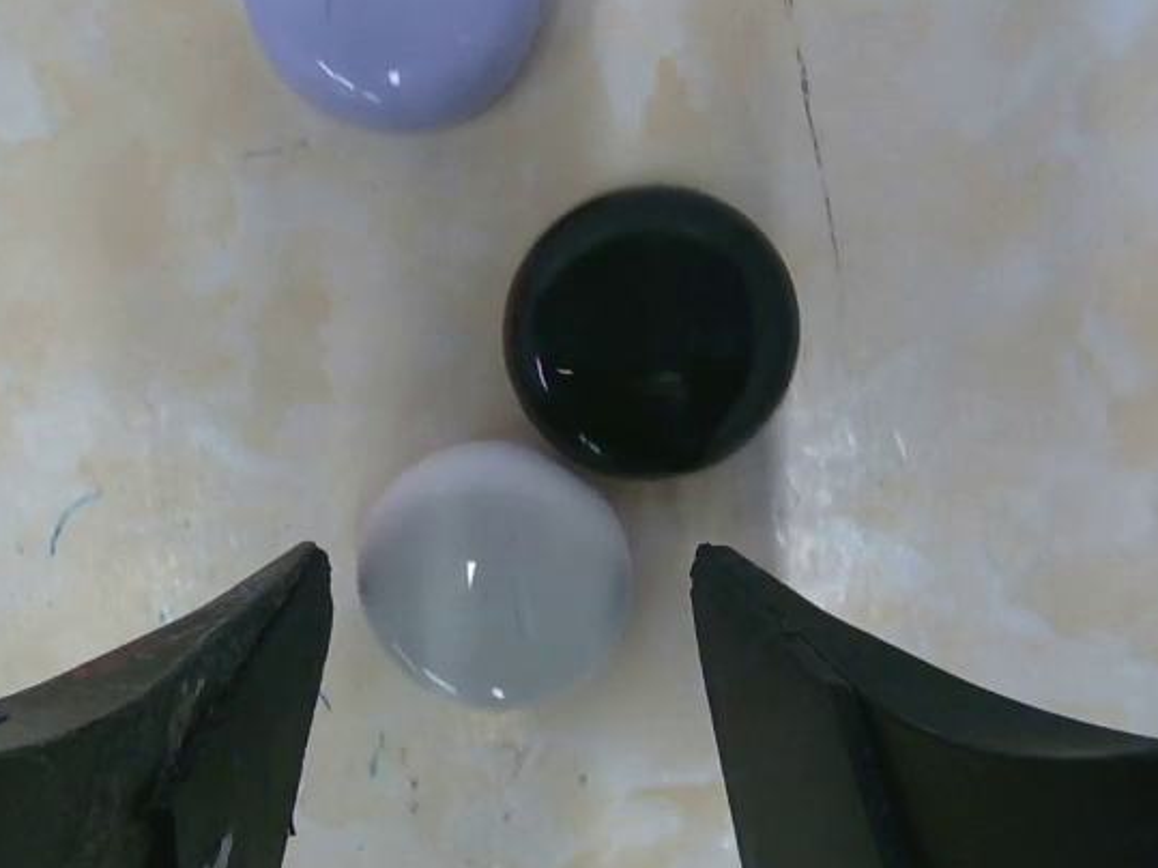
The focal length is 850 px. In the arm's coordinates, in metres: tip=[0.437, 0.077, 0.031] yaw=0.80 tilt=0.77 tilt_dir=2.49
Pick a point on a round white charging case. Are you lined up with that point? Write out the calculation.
Round white charging case: pixel (493, 572)
Where the gripper would land if it went straight down: (518, 559)
Offset right in the picture: about -0.004 m
Offset up in the picture: about -0.001 m
Picture right, in the arm's axes = (cos(yaw), sin(yaw)) = (cos(0.80), sin(0.80)) = (0.697, 0.717)
Picture up, in the arm's axes = (-sin(yaw), cos(yaw)) = (-0.717, 0.697)
Move = offset right * picture right + offset up * picture up = -0.004 * (0.697, 0.717) + (-0.001) * (-0.717, 0.697) = (-0.002, -0.004) m
New position = tip + move = (0.437, 0.077) + (-0.002, -0.004) = (0.435, 0.073) m
Length of the move = sqrt((-0.002)^2 + (-0.004)^2) = 0.004 m
Lined up (within 0.02 m)? 0.004 < 0.02, so yes
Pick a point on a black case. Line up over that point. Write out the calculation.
Black case: pixel (652, 331)
Where the gripper would land if it went straight down: (518, 559)
Offset right in the picture: about 0.023 m
Offset up in the picture: about 0.040 m
Picture right, in the arm's axes = (cos(yaw), sin(yaw)) = (cos(0.80), sin(0.80)) = (0.697, 0.717)
Picture up, in the arm's axes = (-sin(yaw), cos(yaw)) = (-0.717, 0.697)
Move = offset right * picture right + offset up * picture up = 0.023 * (0.697, 0.717) + 0.040 * (-0.717, 0.697) = (-0.013, 0.044) m
New position = tip + move = (0.437, 0.077) + (-0.013, 0.044) = (0.424, 0.121) m
Length of the move = sqrt((-0.013)^2 + 0.044^2) = 0.046 m
Lined up already (within 0.02 m)? 0.046 >= 0.02, so no
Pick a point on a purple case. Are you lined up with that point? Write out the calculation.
Purple case: pixel (398, 20)
Where the gripper would land if it went straight down: (518, 559)
Offset right in the picture: about -0.019 m
Offset up in the picture: about 0.088 m
Picture right, in the arm's axes = (cos(yaw), sin(yaw)) = (cos(0.80), sin(0.80)) = (0.697, 0.717)
Picture up, in the arm's axes = (-sin(yaw), cos(yaw)) = (-0.717, 0.697)
Move = offset right * picture right + offset up * picture up = -0.019 * (0.697, 0.717) + 0.088 * (-0.717, 0.697) = (-0.076, 0.048) m
New position = tip + move = (0.437, 0.077) + (-0.076, 0.048) = (0.361, 0.125) m
Length of the move = sqrt((-0.076)^2 + 0.048^2) = 0.090 m
Lined up (within 0.02 m)? 0.090 >= 0.02, so no
